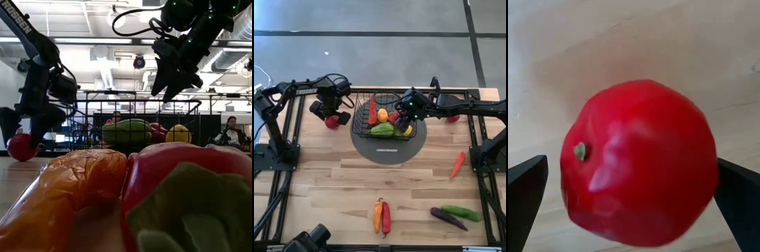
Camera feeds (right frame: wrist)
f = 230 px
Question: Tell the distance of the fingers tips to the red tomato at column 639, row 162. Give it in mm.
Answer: That's about 38 millimeters.

